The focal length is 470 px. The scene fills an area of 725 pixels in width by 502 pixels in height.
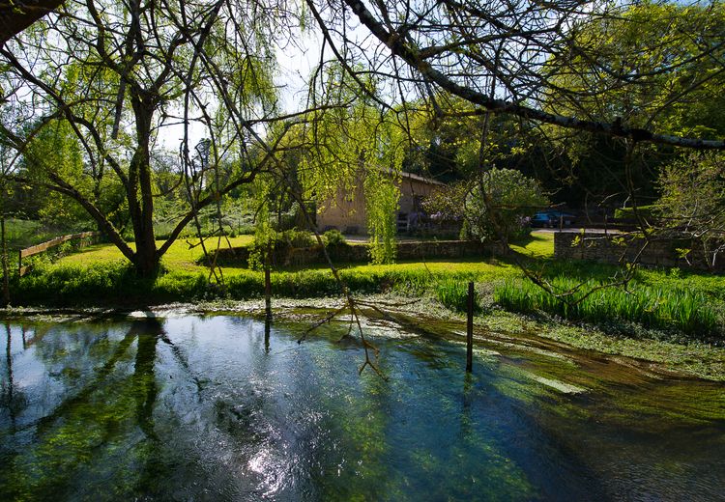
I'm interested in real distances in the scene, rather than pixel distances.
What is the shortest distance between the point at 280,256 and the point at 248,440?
30.7 ft

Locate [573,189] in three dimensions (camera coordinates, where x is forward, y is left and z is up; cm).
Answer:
(2872, -1302, 379)

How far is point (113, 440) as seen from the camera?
5.11m

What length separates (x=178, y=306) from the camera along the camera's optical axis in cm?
1095

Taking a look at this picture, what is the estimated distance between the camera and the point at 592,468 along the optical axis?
4.84 m

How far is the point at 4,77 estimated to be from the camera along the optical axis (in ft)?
20.7

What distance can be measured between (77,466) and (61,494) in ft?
1.44

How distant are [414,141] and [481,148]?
2.29ft

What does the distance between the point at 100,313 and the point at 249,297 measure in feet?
10.8

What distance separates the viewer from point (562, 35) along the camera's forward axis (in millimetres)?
1847

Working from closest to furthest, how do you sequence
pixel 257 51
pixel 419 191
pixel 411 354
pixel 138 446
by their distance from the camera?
pixel 257 51
pixel 138 446
pixel 411 354
pixel 419 191

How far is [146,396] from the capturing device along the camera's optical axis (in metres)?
6.30

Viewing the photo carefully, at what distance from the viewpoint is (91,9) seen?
281cm

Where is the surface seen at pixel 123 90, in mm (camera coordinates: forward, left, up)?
(3686, 1893, 1274)

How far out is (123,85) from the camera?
3617mm

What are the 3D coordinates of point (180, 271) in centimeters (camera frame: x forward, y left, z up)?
(1229, 481, -55)

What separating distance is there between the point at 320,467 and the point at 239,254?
11392mm

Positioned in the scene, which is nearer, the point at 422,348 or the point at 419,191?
the point at 422,348

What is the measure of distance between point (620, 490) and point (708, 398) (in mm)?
3073

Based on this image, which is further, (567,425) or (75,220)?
(75,220)

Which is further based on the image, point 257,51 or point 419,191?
point 419,191

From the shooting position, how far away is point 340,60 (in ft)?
7.00

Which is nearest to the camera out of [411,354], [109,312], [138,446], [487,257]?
[138,446]
